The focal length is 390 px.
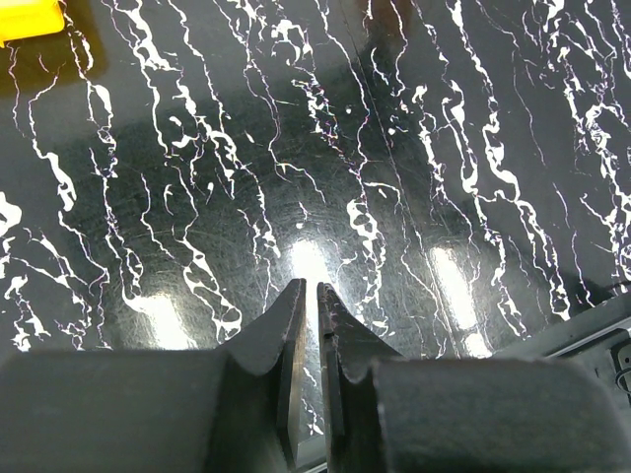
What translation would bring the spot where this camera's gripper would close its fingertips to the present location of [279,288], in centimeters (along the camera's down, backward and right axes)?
(-0.3, 2.1, -1.1)

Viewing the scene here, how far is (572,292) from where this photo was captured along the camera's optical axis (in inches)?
16.81

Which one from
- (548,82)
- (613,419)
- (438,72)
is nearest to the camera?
(613,419)

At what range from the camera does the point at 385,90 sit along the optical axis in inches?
15.48

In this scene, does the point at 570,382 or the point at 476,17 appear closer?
the point at 570,382

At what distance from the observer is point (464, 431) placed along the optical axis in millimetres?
31

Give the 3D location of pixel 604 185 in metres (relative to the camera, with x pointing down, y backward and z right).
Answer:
(-0.063, -0.441, 0.334)

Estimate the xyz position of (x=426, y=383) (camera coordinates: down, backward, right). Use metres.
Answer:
(0.014, -0.038, 0.011)

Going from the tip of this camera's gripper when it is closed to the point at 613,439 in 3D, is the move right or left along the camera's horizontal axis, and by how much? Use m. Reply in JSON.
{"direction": "right", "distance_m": 0.025}

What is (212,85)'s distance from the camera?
14.17 inches

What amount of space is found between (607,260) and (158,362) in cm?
53.4

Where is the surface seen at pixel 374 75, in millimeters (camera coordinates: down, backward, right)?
(-169, -392, 58)

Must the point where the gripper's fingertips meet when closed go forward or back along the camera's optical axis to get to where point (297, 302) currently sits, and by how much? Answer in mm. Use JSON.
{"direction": "back", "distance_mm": 24}

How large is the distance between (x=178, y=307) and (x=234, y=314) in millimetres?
50

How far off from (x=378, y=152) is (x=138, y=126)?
22.8 cm

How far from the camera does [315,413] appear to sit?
366 millimetres

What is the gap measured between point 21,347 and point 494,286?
1.473 feet

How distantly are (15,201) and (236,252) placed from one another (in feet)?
0.625

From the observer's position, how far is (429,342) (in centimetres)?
39.1

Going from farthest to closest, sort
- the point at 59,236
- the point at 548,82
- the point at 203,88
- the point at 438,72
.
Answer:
the point at 548,82, the point at 438,72, the point at 203,88, the point at 59,236

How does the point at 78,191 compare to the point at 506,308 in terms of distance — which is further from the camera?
the point at 506,308

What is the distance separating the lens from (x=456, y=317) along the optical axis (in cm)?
39.8

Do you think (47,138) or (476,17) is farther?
(476,17)

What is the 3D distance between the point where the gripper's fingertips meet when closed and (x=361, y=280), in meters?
0.236

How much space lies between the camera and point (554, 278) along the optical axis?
1.388 ft

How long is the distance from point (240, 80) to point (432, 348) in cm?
32.7

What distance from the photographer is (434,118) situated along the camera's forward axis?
40.2 centimetres
